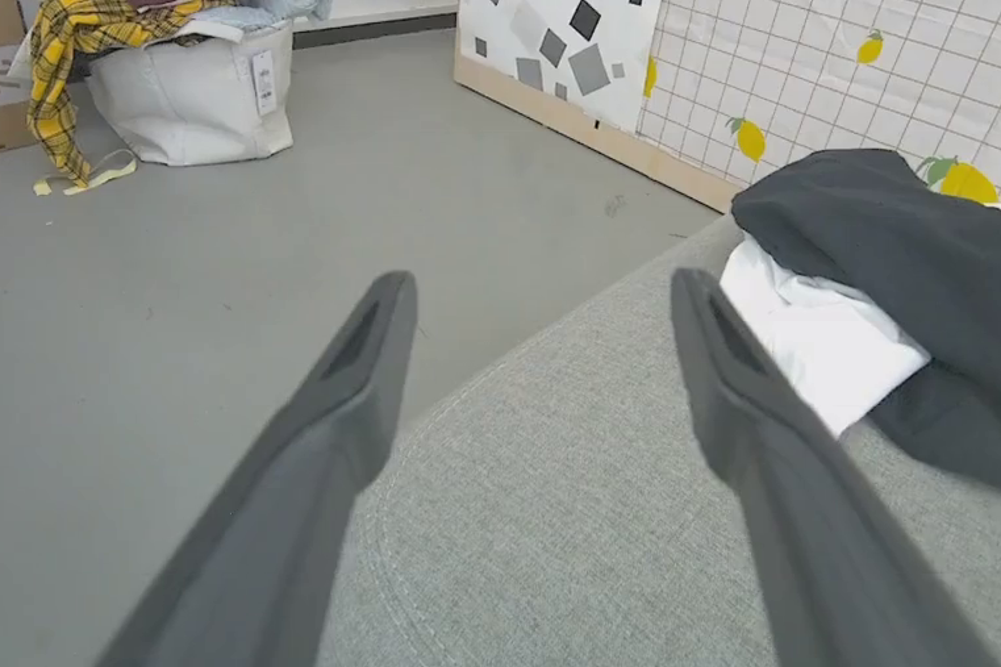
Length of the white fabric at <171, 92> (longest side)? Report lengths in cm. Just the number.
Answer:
33.6
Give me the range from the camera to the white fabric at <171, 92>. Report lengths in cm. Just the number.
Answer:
112.3
